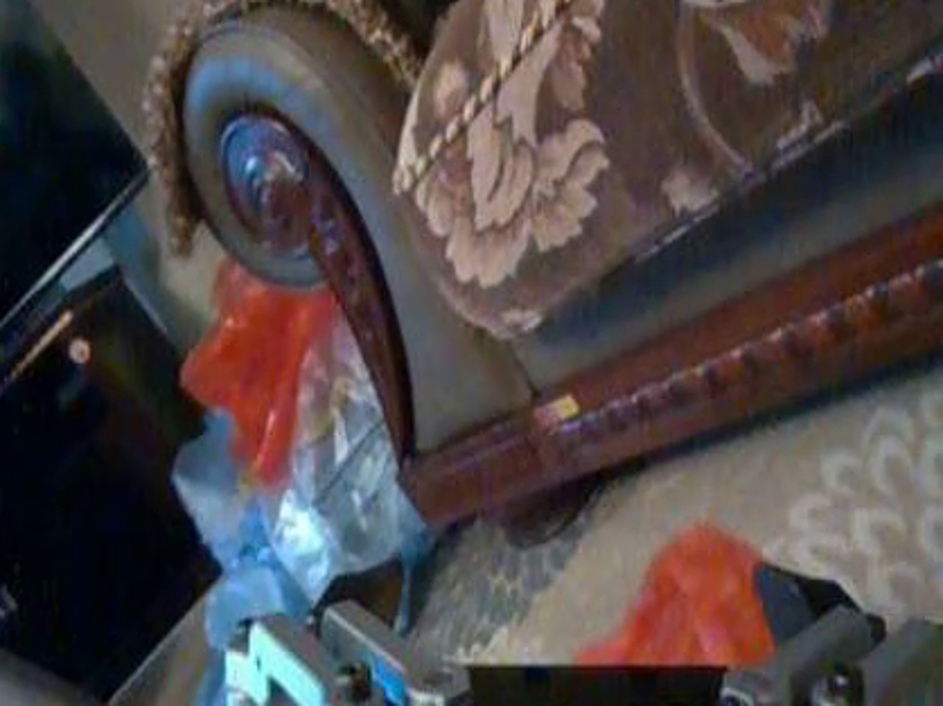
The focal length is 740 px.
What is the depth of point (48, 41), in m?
1.863
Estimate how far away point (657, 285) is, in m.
0.681
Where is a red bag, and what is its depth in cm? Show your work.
Position in the image: (244, 366)
Edges: (190, 355), (296, 387)
Span in the image = sqrt((296 - 190)^2 + (387 - 355)^2) = 111 px
Actual span: about 16.8 cm
Depth = focal length * actual span / span in the image = 740 * 16.8 / 111 = 112.0 cm
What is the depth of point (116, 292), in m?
2.124
